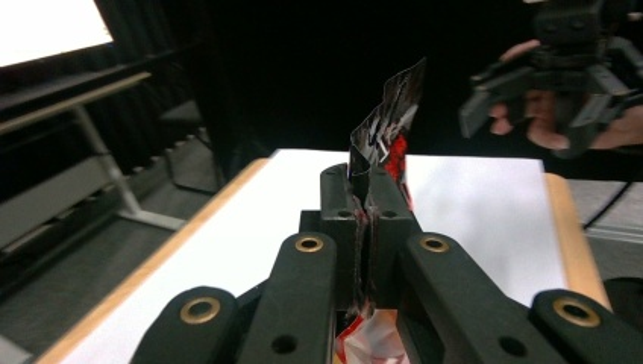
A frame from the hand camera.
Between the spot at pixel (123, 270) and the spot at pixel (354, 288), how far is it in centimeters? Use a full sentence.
The distance separating the spot at pixel (354, 288) and the spot at pixel (123, 270) is roughly 163.9 cm.
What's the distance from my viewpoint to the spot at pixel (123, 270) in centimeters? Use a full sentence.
The camera sees the spot at pixel (123, 270) at a depth of 142.6 cm.
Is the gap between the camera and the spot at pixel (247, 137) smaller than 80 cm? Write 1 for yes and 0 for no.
0
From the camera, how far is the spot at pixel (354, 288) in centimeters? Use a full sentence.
Measured from the camera, the spot at pixel (354, 288) is 8.4 cm away.
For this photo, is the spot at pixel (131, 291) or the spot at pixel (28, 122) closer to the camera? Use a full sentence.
Out of the spot at pixel (131, 291) and the spot at pixel (28, 122), closest to the camera is the spot at pixel (131, 291).
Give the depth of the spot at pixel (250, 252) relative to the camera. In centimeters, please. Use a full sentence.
The range from the camera to the spot at pixel (250, 252) is 46.5 cm.
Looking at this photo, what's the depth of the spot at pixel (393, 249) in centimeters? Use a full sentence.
The photo places the spot at pixel (393, 249) at a depth of 8.0 cm.
